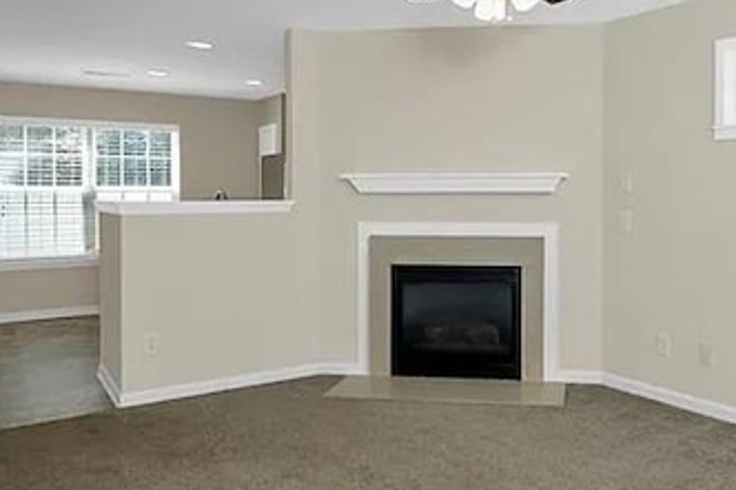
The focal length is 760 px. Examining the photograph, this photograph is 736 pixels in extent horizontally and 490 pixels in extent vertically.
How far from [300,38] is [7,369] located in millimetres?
3222

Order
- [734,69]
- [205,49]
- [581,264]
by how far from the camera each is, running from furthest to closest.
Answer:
1. [205,49]
2. [581,264]
3. [734,69]

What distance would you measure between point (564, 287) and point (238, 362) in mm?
2205

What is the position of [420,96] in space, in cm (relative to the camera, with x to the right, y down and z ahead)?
(36, -102, 517)

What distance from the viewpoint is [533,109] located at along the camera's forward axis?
4939mm

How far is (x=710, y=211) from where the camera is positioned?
4.09 metres

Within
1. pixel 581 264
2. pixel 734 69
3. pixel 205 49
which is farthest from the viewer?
pixel 205 49

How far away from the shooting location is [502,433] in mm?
4046

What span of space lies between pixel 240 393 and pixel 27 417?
116cm

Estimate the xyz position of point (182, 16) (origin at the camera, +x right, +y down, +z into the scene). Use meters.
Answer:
(-1.17, -1.49, 5.13)

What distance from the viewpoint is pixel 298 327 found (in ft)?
17.9

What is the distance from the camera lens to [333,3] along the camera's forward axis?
459cm

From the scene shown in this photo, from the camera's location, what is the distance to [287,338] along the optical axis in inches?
214

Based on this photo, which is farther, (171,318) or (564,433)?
(171,318)

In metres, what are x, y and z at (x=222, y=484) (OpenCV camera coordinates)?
(-0.61, 1.04, 3.57)

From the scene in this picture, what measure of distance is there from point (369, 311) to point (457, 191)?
1.04m

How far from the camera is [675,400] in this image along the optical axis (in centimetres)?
438

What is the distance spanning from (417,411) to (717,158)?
2.25m

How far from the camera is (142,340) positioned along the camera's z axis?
4.99 metres

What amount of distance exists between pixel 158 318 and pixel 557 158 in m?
2.71

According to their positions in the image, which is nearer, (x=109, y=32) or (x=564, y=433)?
(x=564, y=433)

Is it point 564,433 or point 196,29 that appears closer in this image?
point 564,433

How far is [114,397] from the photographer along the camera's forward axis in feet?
16.7
